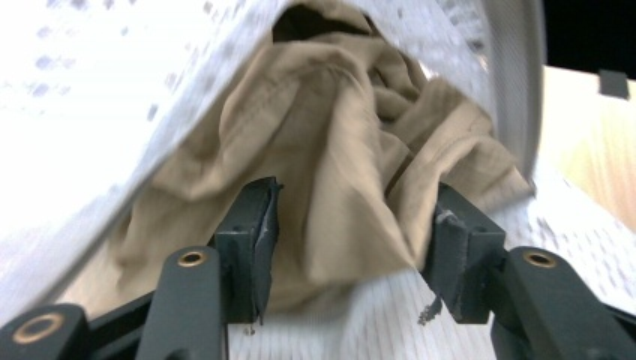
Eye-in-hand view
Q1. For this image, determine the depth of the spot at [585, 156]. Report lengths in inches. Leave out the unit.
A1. 9.6

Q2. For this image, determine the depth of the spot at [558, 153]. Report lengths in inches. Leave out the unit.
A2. 9.7

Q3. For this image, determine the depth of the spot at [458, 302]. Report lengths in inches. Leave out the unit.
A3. 2.9

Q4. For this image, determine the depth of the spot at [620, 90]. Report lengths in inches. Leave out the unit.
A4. 11.8

